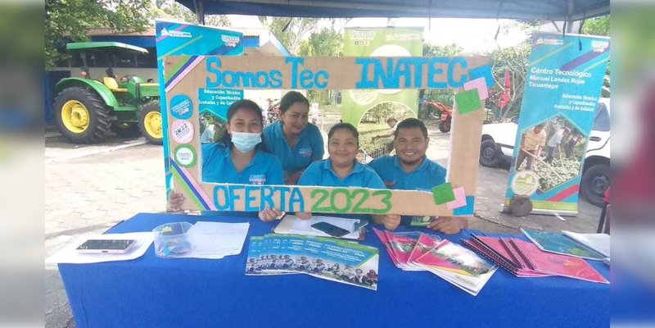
Q: What is the real-world size of the colorful brochure located at (561,244) at its longest?
A: I'd say 35cm.
Q: What's the woman wearing face mask located at (239,157)'s width?
A: Roughly 38cm.
Q: Need depth of the colorful brochure located at (561,244) from the camera.
A: Close to 154cm.
Q: How much is the distance from the woman wearing face mask located at (239,157) to the colorful brochure located at (561,244)?
A: My estimate is 140cm.
Q: Between the woman wearing face mask located at (239,157) and the pink notebook located at (556,262), which is nearer the lens?
A: The pink notebook is the nearer one.
